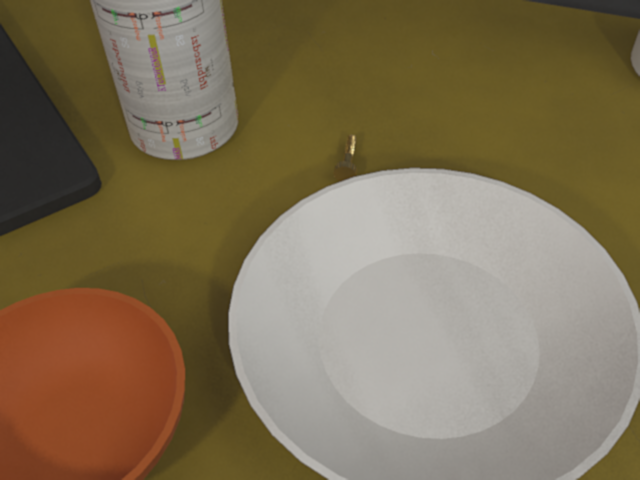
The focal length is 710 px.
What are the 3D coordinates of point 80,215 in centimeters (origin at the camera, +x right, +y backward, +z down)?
(-12.2, -36.4, -1.2)

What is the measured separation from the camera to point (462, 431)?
27.7 cm

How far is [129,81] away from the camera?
348mm

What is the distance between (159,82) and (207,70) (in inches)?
0.95

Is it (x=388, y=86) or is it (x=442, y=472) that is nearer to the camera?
(x=442, y=472)

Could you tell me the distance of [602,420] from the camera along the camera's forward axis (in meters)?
0.259

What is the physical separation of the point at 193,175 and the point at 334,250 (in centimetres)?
9.8

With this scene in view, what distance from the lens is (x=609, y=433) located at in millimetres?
253

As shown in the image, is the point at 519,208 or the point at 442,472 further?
the point at 519,208

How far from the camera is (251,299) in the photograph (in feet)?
0.982

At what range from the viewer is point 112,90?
1.417 ft

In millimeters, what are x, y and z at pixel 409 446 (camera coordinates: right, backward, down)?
(34, -270, 78)

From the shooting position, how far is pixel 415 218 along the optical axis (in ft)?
1.116

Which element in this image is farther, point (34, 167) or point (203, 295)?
point (34, 167)

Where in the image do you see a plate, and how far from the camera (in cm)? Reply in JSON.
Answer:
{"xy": [436, 332], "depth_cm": 30.7}

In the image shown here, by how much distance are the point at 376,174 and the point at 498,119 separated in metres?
0.104

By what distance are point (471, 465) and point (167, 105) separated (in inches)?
8.63

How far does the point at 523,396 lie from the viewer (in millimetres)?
286
